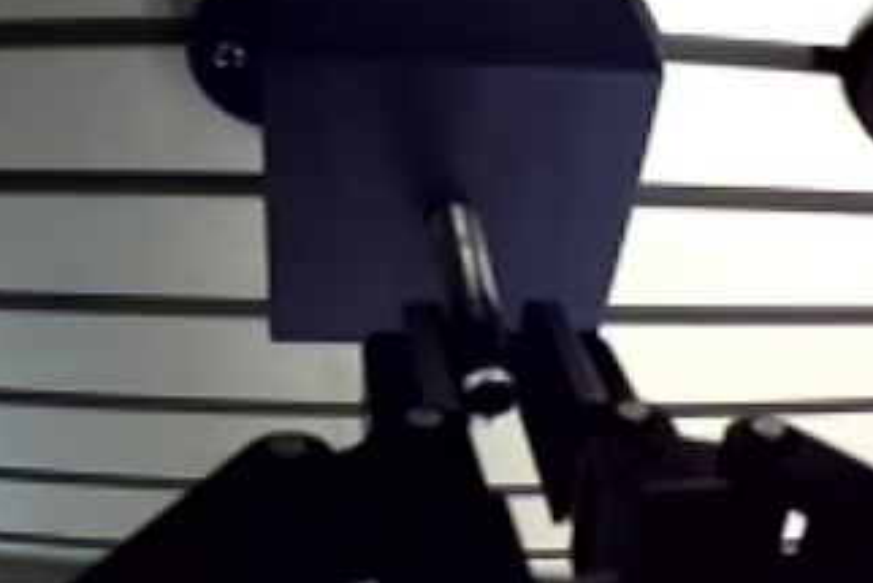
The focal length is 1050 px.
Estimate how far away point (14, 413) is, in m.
0.37
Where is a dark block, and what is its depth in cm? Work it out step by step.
Pixel: (459, 52)
Opposite edges: (264, 122), (649, 122)
Size in pixels = 649 - 264 = 385 px
Actual size ≈ 7.2 cm
Depth = focal length * actual size / size in pixels = 1050 * 7.2 / 385 = 19.6 cm
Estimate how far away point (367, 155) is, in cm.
19.6
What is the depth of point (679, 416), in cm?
36.0
